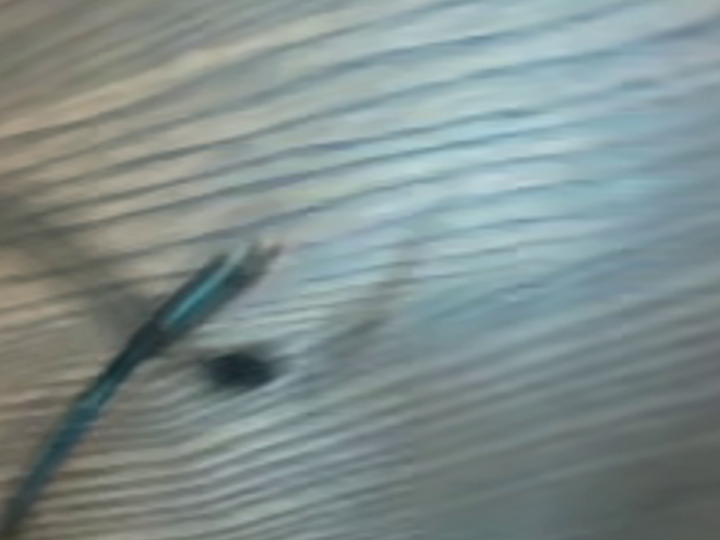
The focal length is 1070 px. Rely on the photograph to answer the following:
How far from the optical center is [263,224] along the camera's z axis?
25.8 cm

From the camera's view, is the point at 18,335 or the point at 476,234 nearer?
the point at 476,234

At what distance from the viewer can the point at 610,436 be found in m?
0.244

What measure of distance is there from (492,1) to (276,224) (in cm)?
7.1

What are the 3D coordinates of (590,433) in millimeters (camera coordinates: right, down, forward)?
(50, 36, 245)

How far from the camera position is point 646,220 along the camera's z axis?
243 mm

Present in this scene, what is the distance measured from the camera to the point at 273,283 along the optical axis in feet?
0.845

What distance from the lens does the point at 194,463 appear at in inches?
10.28

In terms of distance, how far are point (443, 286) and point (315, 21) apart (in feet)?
0.229

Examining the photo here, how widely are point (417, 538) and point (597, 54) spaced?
0.117 metres

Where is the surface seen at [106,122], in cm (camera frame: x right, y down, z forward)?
(-6.5, -3.8, 26.5)

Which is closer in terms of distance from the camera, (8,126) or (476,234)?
(476,234)

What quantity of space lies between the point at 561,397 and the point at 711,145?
63 mm

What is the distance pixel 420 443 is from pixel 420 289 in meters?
0.036

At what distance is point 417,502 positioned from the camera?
0.252 m

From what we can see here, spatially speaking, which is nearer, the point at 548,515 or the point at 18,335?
the point at 548,515

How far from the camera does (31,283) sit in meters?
0.269

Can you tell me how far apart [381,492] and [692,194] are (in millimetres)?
96

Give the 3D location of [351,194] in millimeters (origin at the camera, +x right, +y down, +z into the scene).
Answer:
(-3, -18, 254)

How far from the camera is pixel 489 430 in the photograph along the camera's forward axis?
0.817 feet

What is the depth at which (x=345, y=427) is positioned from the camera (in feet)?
0.836
